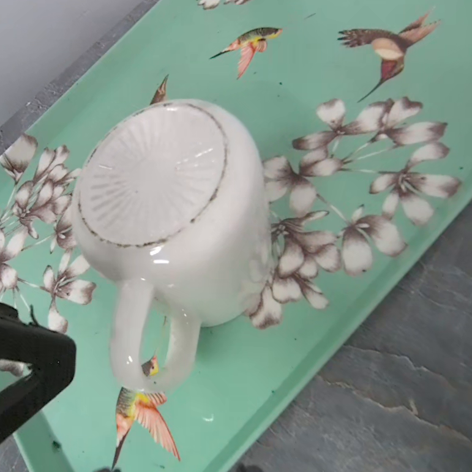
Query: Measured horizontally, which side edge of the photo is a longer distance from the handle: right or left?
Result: right
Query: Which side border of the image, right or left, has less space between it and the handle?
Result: left
